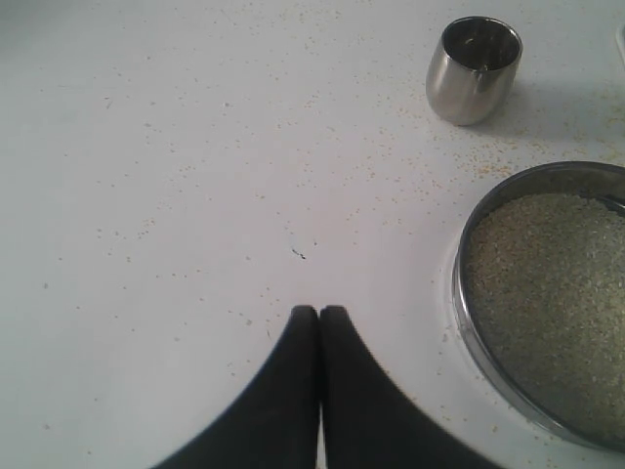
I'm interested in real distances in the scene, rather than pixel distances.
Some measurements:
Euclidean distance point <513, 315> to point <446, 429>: 9.8 cm.
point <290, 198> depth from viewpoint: 42.7 cm.
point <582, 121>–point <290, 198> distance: 28.5 cm.
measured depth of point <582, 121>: 45.7 cm.
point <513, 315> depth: 36.4 cm.
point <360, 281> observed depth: 38.7 cm.
